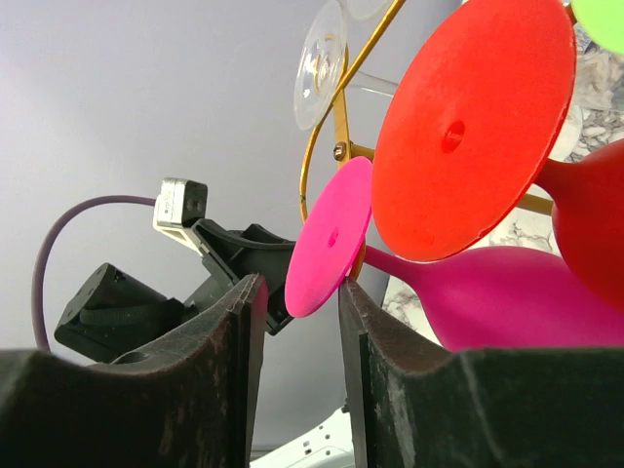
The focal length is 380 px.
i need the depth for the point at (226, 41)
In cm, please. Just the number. 60.7
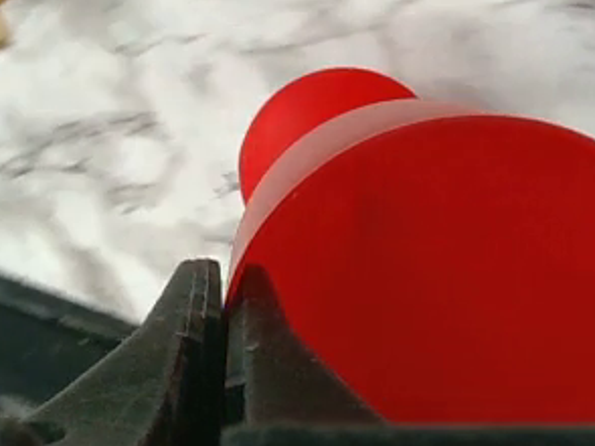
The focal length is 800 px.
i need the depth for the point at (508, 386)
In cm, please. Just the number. 17.0
